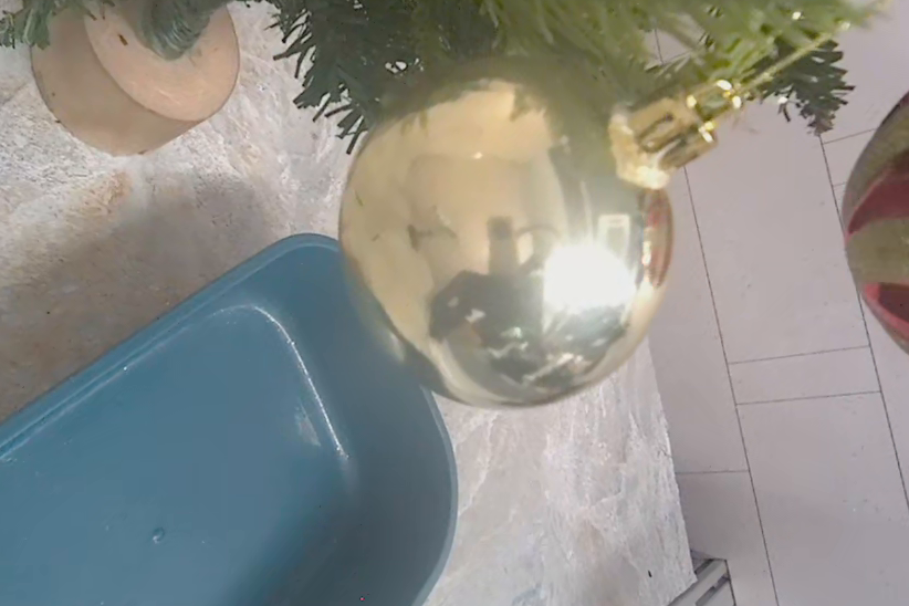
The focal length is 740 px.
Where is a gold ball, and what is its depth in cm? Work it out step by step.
Pixel: (504, 227)
Opposite edges: (416, 98), (599, 378)
Size in pixels = sqrt((599 - 416)^2 + (378 - 98)^2) = 334 px
True size ≈ 5.2 cm
Distance = focal length * true size / size in pixels = 740 * 5.2 / 334 = 11.5 cm
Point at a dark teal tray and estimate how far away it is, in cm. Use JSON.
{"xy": [209, 509], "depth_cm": 33.3}
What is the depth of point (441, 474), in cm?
36.3
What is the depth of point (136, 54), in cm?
29.8
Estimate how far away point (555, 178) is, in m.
0.11
